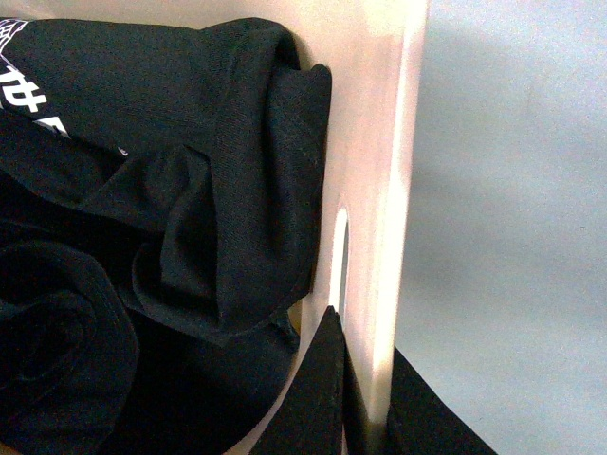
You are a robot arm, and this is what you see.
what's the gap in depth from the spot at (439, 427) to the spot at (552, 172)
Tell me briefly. Something like 20.3 cm.
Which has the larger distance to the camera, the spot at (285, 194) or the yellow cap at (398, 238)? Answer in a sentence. I can't find the yellow cap in this picture.
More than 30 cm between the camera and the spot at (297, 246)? No
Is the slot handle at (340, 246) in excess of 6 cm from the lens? Yes
